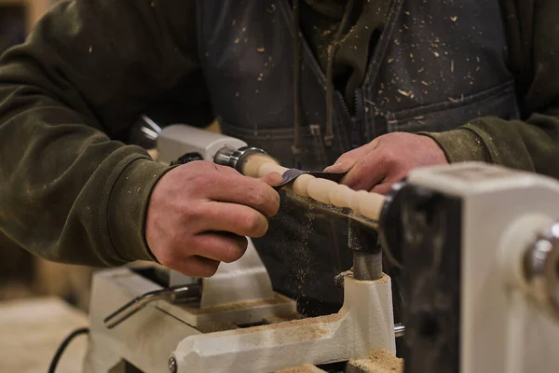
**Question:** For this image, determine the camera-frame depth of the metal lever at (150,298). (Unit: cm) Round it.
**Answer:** about 116 cm

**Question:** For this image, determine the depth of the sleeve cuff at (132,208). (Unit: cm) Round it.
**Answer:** about 109 cm

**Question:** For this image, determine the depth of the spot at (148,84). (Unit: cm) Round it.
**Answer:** about 143 cm

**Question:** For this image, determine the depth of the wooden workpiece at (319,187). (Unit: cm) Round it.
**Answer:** about 96 cm

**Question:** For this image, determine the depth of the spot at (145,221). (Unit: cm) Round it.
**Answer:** about 107 cm

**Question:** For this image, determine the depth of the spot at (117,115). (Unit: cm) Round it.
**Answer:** about 144 cm

